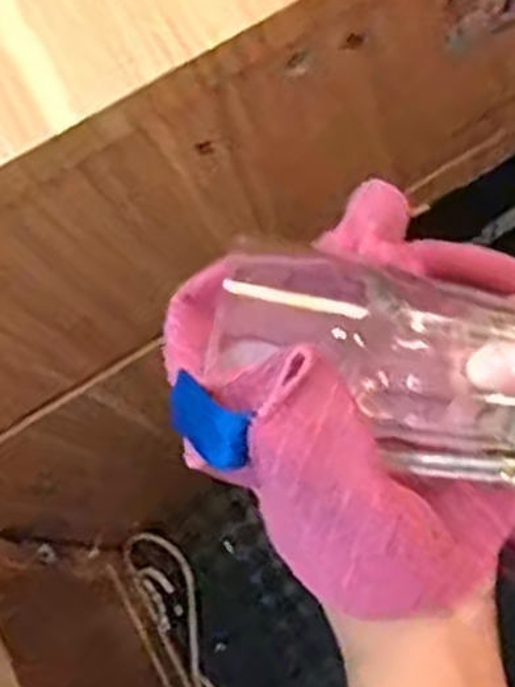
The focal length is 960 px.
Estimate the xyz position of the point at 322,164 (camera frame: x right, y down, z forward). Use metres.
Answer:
(0.044, -0.121, 0.638)

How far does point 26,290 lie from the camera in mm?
596

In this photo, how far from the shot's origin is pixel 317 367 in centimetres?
31.2

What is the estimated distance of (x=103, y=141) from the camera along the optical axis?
19.15 inches

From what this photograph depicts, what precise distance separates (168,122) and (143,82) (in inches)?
1.65

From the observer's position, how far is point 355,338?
1.160 feet

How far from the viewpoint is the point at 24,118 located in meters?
0.464

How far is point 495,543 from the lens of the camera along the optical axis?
38.2 centimetres

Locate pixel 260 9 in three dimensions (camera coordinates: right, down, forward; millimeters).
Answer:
(1, -165, 459)

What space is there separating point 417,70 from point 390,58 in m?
0.033

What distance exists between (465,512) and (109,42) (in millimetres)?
278

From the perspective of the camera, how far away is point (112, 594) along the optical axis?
1286 millimetres

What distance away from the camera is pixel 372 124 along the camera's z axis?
0.624 m

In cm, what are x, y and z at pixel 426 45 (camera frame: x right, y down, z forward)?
(10.5, -18.6, 57.2)

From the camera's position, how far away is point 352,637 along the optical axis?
0.361m
